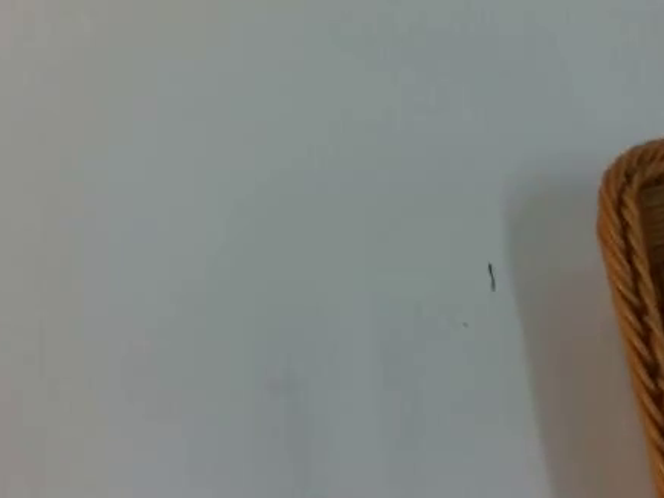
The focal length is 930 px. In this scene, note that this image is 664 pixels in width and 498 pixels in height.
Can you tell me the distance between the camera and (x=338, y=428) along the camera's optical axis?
0.385 meters

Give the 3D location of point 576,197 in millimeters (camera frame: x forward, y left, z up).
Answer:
(440, -115, 24)

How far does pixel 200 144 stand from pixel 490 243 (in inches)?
5.63

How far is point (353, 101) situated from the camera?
0.461 metres

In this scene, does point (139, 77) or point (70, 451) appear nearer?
point (70, 451)

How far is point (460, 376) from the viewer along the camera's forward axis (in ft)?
1.300

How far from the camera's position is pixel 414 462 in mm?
379

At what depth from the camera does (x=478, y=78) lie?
0.470m

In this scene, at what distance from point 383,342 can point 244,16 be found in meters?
0.188

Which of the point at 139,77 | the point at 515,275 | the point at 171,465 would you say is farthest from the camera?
the point at 139,77

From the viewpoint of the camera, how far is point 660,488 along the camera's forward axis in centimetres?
31.4

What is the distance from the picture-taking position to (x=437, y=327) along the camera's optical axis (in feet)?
1.334

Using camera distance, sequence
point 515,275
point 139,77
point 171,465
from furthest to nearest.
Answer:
point 139,77
point 515,275
point 171,465

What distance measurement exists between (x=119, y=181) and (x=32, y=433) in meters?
0.121

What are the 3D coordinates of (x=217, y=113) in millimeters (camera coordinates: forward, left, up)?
(456, 54, 64)

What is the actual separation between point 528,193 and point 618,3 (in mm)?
130

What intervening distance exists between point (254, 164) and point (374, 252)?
7.2 cm

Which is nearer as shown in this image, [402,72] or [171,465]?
[171,465]

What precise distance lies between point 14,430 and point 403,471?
0.157 m

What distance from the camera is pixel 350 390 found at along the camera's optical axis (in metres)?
0.392

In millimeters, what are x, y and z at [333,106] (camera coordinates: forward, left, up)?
(460, -1, 69)

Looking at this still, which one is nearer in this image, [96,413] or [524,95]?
[96,413]

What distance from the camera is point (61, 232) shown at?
423 mm
